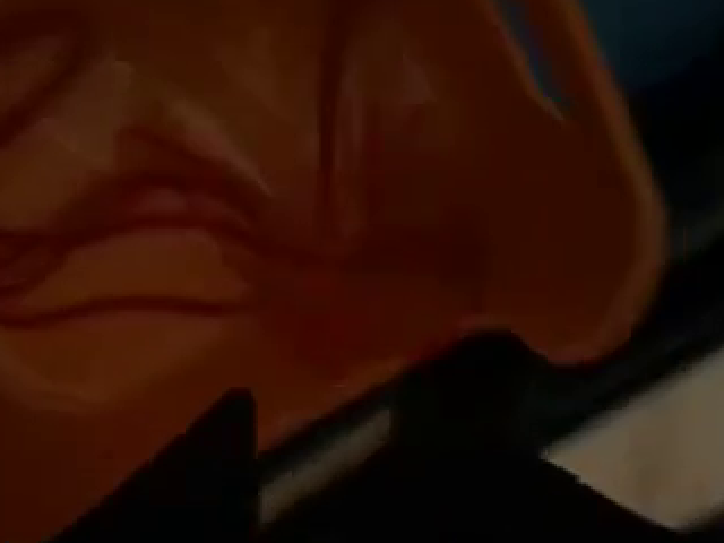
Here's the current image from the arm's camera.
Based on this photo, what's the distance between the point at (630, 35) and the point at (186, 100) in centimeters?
Roughly 9.5 centimetres.
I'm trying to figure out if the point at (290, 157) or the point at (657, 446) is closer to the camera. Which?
That's the point at (290, 157).
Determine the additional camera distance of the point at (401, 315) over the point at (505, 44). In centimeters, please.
It's 3.0 centimetres deeper.
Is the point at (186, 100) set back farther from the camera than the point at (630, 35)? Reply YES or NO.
NO
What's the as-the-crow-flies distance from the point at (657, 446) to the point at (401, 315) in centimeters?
Somewhere around 15.4 centimetres.
